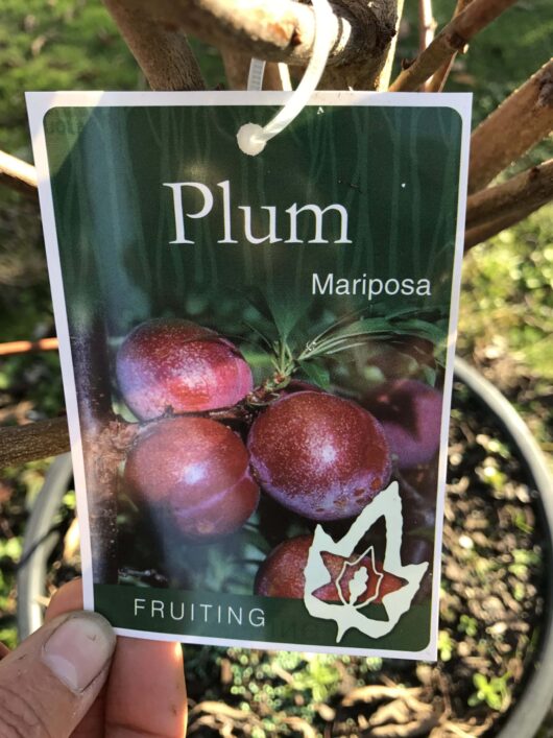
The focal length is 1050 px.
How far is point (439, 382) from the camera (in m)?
0.22
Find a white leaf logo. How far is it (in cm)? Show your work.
Position in the image: (364, 572)
Edge pixels: (337, 641), (395, 482)
Size in the image = √((395 − 337)² + (641 − 482)²) = 169 px
Physical size ≈ 3.8 cm
Depth = focal length × physical size / size in the image = 1050 × 3.8 / 169 = 23.6 cm
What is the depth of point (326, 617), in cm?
23.8
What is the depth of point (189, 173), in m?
0.21
